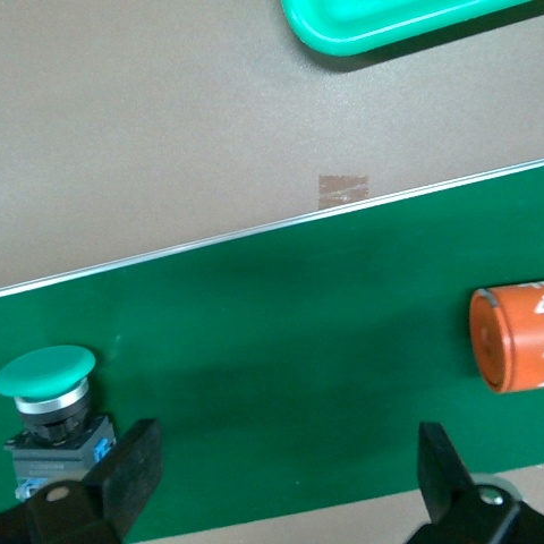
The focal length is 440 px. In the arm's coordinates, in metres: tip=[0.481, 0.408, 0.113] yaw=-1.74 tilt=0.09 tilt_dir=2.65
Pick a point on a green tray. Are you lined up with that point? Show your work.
Green tray: pixel (290, 350)
Where the gripper would land: (301, 379)
Gap right in the picture: about -0.005 m
Gap up in the picture: about 0.014 m
Picture right, in the arm's axes = (cos(yaw), sin(yaw)) = (cos(-1.74), sin(-1.74)) = (-0.168, -0.986)
Picture up, in the arm's axes = (-sin(yaw), cos(yaw)) = (0.986, -0.168)
Move = gap right * picture right + gap up * picture up = -0.005 * (-0.168, -0.986) + 0.014 * (0.986, -0.168) = (0.015, 0.003) m
New position = tip + move = (0.481, 0.408) + (0.015, 0.003) = (0.496, 0.411) m
Distance to move = sqrt(0.015^2 + 0.003^2) = 0.015 m
Lined up (within 0.02 m)? 0.015 < 0.02, so yes
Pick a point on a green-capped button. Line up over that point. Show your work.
Green-capped button: pixel (45, 373)
Where the gripper would land: (301, 379)
Gap right in the picture: about -0.111 m
Gap up in the picture: about 0.012 m
Picture right, in the arm's axes = (cos(yaw), sin(yaw)) = (cos(-1.74), sin(-1.74)) = (-0.168, -0.986)
Picture up, in the arm's axes = (-sin(yaw), cos(yaw)) = (0.986, -0.168)
Move = gap right * picture right + gap up * picture up = -0.111 * (-0.168, -0.986) + 0.012 * (0.986, -0.168) = (0.030, 0.107) m
New position = tip + move = (0.481, 0.408) + (0.030, 0.107) = (0.511, 0.515) m
Distance to move = sqrt(0.030^2 + 0.107^2) = 0.111 m
Lined up to begin with (within 0.02 m)? 0.111 >= 0.02, so no
